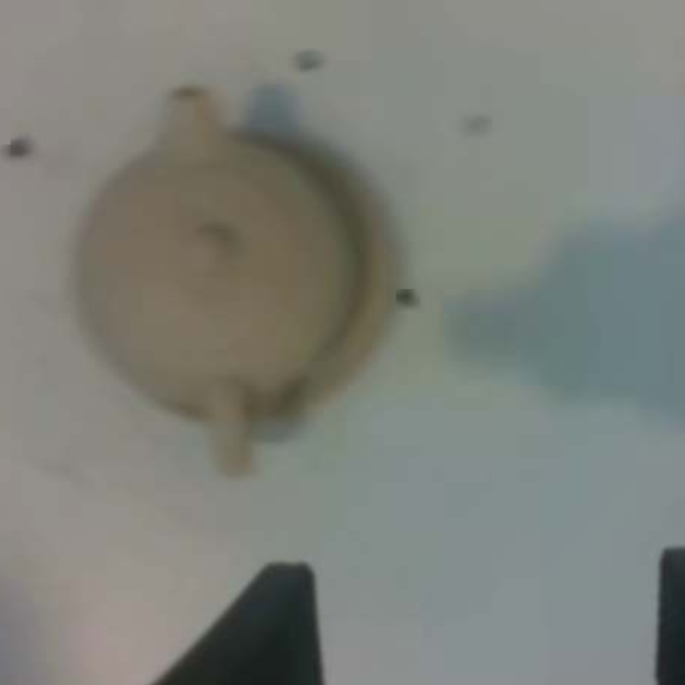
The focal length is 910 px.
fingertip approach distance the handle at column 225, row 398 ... 0.17 m
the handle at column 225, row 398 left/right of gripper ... left
